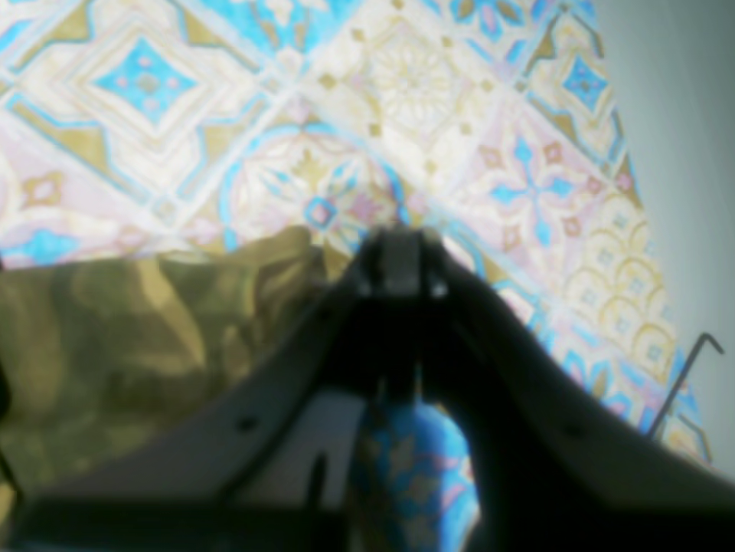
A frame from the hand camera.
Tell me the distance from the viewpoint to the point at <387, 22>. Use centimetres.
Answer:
21.5 centimetres
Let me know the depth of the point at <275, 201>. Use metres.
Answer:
0.185 metres
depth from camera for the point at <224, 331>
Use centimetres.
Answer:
14.0 centimetres
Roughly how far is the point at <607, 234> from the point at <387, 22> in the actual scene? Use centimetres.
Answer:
16.8 centimetres
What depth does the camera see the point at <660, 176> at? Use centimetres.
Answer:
25.2 centimetres
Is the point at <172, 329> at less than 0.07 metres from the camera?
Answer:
No
